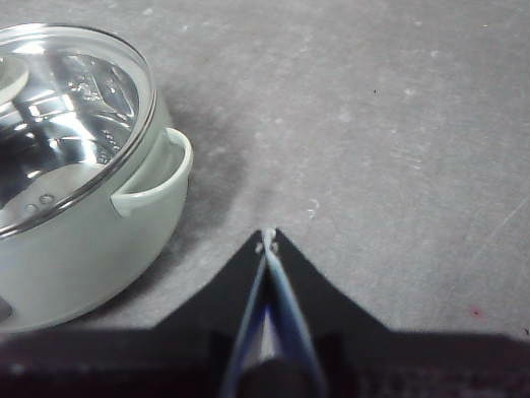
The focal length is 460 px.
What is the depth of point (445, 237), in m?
0.41
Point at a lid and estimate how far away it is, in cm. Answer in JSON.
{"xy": [44, 106], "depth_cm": 42.9}
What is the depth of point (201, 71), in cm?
59.0
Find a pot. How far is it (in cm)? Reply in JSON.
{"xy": [58, 139], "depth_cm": 45.0}
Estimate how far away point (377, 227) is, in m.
0.42
